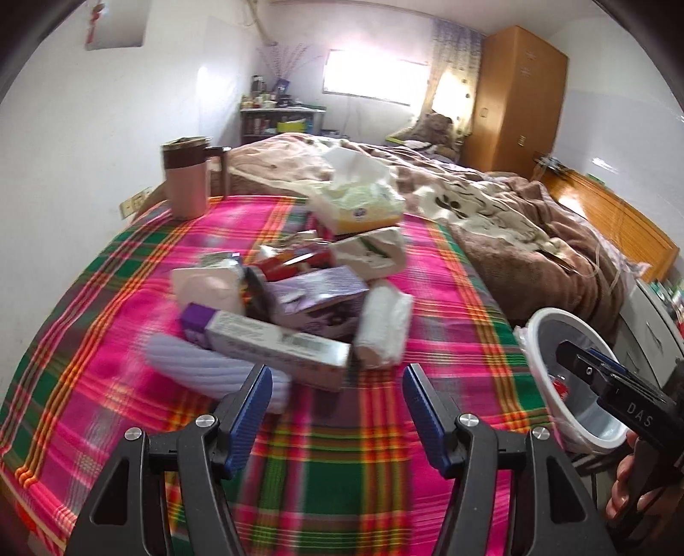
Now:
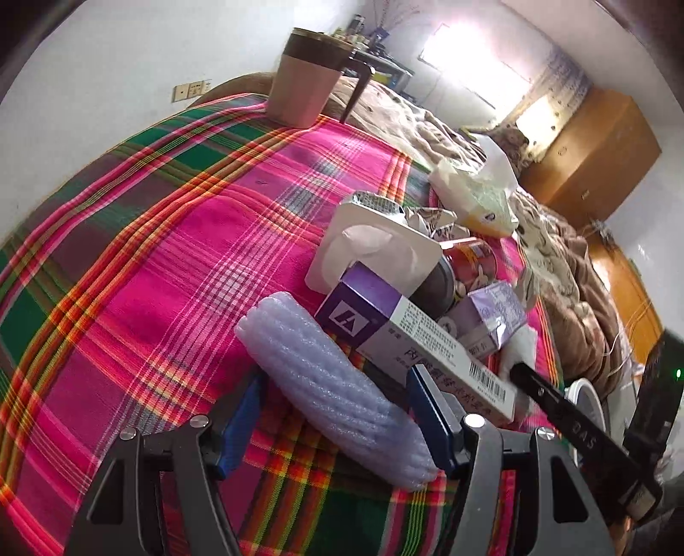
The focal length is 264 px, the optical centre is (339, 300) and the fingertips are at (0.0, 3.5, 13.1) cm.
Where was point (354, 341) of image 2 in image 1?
[207, 348]
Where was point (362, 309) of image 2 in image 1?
[195, 327]
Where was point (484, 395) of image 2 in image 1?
[297, 354]
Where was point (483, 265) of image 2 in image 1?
[310, 261]
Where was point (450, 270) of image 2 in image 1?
[262, 277]
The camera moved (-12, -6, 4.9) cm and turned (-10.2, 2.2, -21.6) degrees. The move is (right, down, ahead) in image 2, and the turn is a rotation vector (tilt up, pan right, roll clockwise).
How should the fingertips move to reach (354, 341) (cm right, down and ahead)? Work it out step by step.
Match in image 1: (207, 348)
Lens distortion: too large to triangulate
Depth by eye ≈ 13.8 cm
Right of the camera = (x − centre x) × depth / focal length = (354 − 339) × 13.8 / 264 = 0.8 cm
Down from the camera = (y − centre y) × depth / focal length = (341 − 300) × 13.8 / 264 = 2.1 cm
From the fingertips = (right, down, depth) − fingertips = (0.8, 2.1, 13.8) − (0.0, 3.5, 13.1) = (0.8, -1.4, 0.7) cm
Would the fingertips close on that exact spot? maybe
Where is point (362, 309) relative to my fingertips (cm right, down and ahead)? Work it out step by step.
Match in image 1: (195, 327)
Lens distortion: too large to triangulate
Depth by eye ≈ 12.4 cm
Right of the camera = (x − centre x) × depth / focal length = (362 − 339) × 12.4 / 264 = 1.1 cm
Down from the camera = (y − centre y) × depth / focal length = (309 − 300) × 12.4 / 264 = 0.4 cm
From the fingertips = (right, down, depth) − fingertips = (1.1, 0.4, 12.4) − (0.0, 3.5, 13.1) = (1.1, -3.1, -0.7) cm
Would the fingertips close on that exact spot? no
